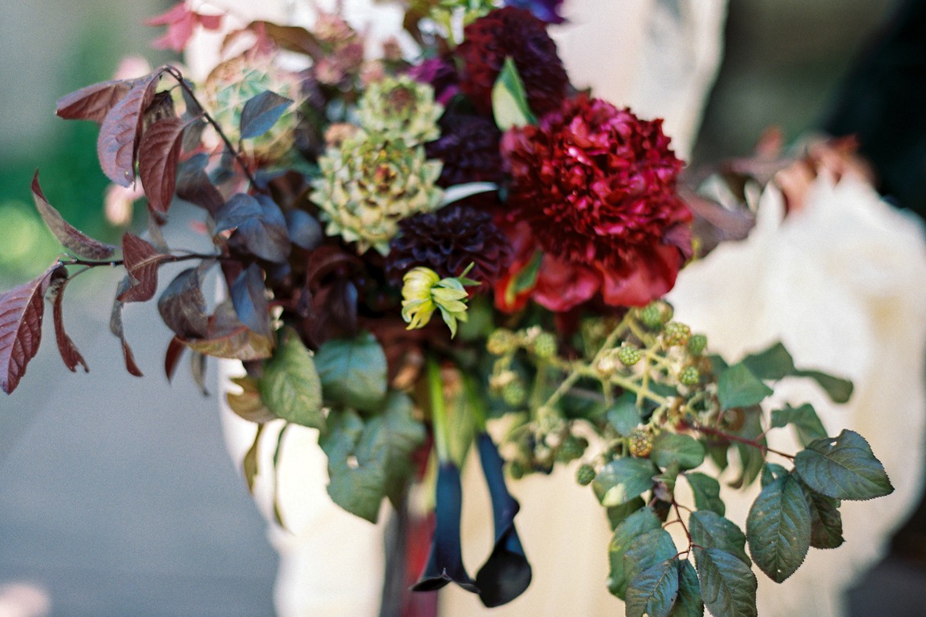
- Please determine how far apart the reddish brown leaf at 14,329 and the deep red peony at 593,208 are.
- around 30.6 centimetres
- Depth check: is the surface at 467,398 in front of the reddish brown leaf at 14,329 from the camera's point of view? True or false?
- false
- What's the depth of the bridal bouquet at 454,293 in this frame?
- around 63.1 centimetres
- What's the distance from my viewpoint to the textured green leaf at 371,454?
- around 68.1 centimetres
